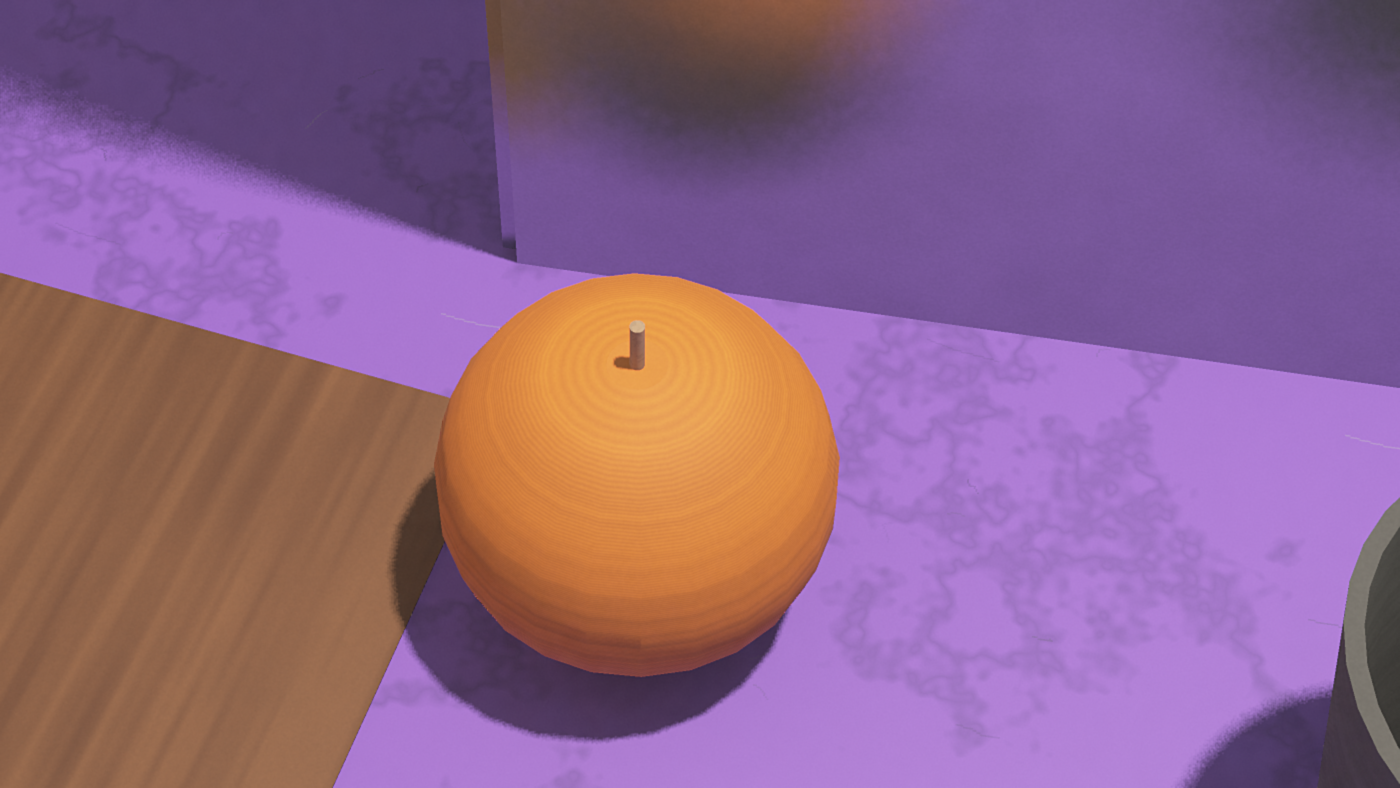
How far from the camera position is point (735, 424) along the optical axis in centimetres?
39.0

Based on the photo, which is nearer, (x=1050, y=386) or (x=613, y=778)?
(x=613, y=778)

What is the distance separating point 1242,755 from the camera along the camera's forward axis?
1.393 feet

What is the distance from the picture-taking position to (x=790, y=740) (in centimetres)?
42.4

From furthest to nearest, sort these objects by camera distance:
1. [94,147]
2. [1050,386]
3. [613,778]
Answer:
1. [94,147]
2. [1050,386]
3. [613,778]

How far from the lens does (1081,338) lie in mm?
476

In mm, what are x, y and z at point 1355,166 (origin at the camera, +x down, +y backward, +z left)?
(-40, -425, -116)

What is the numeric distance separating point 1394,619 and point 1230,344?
10.1 centimetres

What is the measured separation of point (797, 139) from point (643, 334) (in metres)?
0.07

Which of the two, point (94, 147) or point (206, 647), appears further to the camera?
point (94, 147)

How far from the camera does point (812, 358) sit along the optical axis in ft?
1.55

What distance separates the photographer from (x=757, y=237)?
18.39 inches

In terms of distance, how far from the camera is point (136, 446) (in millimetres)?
457

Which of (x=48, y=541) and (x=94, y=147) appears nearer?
(x=48, y=541)

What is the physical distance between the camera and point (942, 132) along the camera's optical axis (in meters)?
0.43

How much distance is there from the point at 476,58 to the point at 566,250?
6.2cm

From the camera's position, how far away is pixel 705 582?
389 mm

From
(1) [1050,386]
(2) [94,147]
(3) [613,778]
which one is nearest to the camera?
(3) [613,778]

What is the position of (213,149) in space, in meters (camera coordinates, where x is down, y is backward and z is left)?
(-0.051, -0.502, 0.101)

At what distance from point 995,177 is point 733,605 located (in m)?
0.10

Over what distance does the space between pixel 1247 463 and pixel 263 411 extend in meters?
0.19

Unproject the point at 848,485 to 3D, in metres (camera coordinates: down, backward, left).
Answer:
(0.017, -0.456, -0.028)

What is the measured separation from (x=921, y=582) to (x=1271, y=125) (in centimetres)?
10.3
